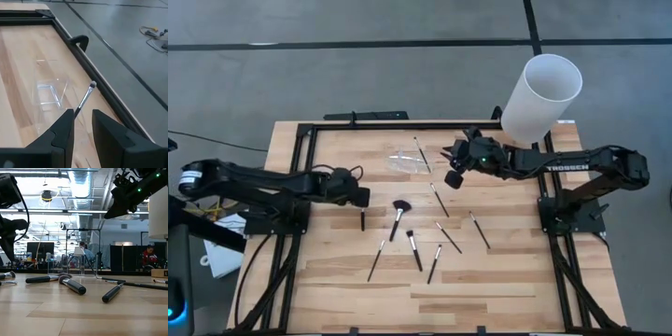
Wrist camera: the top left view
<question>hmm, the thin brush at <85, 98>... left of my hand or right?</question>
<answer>Right</answer>
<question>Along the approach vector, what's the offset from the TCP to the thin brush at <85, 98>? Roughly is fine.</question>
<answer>Approx. 6 inches</answer>
